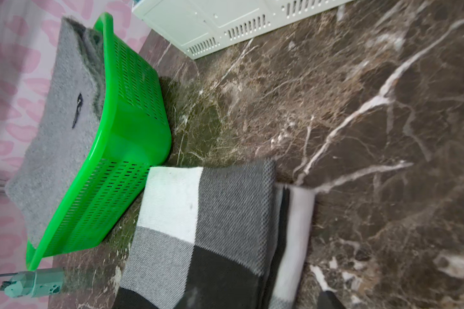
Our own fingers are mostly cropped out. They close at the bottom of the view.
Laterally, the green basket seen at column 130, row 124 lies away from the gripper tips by 15 centimeters left.
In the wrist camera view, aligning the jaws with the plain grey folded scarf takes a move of 32 centimeters left and 1 centimeter up.
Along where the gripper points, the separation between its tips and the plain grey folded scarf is 29 centimeters.
